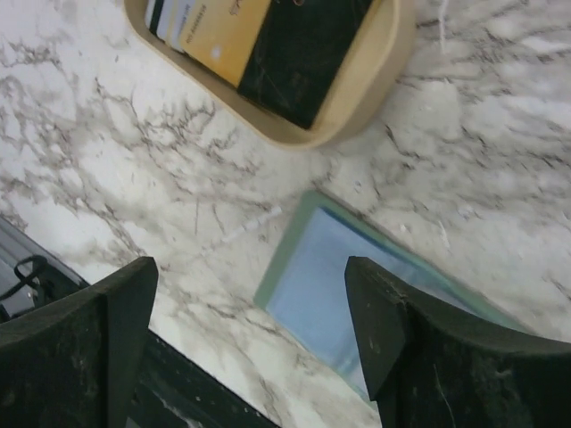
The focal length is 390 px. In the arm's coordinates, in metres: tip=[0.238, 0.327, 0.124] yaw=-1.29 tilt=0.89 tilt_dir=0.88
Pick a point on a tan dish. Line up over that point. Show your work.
Tan dish: pixel (381, 62)
Where the gripper would land: (357, 220)
Offset right in the image ≈ 0.023 m
Offset up in the image ≈ 0.083 m
Image right, in the arm's axes = (cos(yaw), sin(yaw)) = (cos(-1.29), sin(-1.29)) = (0.277, -0.961)
Image up, in the arm's axes = (-sin(yaw), cos(yaw)) = (0.961, 0.277)
Move = offset right × image right + offset up × image up = 0.023 × (0.277, -0.961) + 0.083 × (0.961, 0.277) = (0.086, 0.001) m
New position = tip + move = (0.238, 0.327) + (0.086, 0.001) = (0.324, 0.328) m
Distance to move = √(0.086² + 0.001²) = 0.086 m
Lined up to begin with (within 0.02 m)? 0.086 ≥ 0.02, so no
